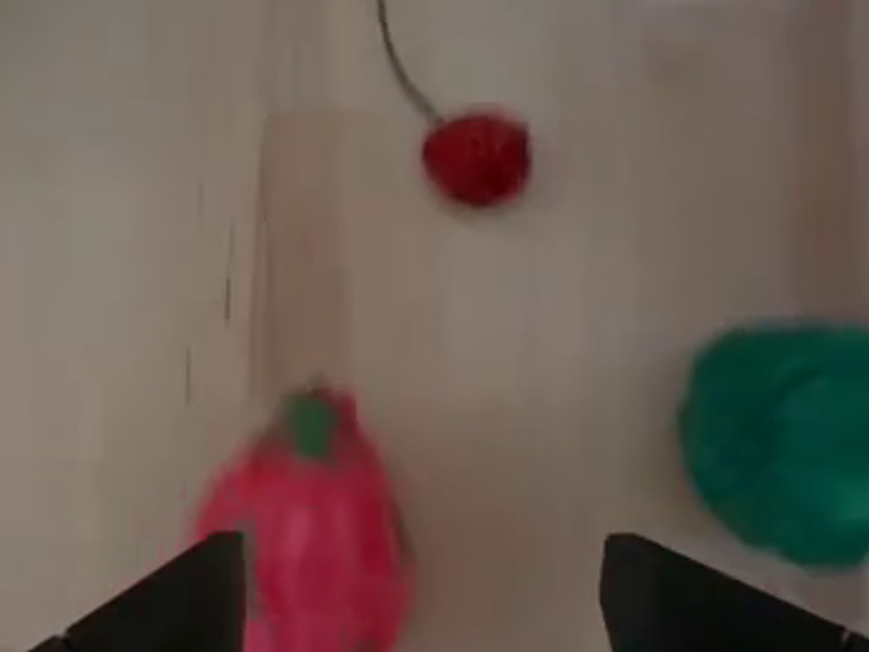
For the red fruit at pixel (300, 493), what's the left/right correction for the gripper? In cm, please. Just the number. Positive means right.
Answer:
-2.0
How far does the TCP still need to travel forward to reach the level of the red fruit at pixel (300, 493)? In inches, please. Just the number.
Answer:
1.7
